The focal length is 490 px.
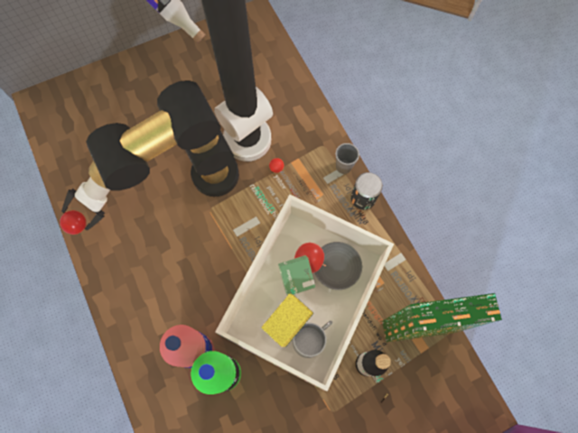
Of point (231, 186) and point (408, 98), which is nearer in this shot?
point (231, 186)

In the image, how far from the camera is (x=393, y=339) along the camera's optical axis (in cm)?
121.4

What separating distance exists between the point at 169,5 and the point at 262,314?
825 millimetres

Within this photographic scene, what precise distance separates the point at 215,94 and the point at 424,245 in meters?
1.051

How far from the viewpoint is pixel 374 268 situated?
1359mm

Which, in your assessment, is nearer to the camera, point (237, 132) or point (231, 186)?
point (237, 132)

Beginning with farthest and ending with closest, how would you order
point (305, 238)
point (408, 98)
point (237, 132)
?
point (408, 98), point (305, 238), point (237, 132)

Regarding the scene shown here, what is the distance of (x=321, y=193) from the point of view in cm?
143.0

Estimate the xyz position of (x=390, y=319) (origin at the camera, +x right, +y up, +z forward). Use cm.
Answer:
(25.2, -25.7, 121.7)

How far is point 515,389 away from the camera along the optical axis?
1.840 meters

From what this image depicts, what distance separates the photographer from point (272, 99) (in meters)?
1.528

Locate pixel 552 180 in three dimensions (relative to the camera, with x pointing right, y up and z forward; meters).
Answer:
(1.133, 0.154, 2.110)

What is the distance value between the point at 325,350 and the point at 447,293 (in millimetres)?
853

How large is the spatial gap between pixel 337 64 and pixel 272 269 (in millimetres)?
1292

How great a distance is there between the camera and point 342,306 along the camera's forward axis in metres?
1.325

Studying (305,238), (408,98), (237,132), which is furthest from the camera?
(408,98)

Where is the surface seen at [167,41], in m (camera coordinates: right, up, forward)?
(-0.395, 0.571, 1.593)

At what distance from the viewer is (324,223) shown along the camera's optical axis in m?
1.344

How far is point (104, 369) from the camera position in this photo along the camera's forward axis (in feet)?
6.058

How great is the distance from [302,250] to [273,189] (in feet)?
0.818

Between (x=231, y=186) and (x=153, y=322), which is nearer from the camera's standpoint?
(x=153, y=322)

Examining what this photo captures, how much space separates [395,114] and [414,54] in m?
0.339

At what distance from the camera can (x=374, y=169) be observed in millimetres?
2118
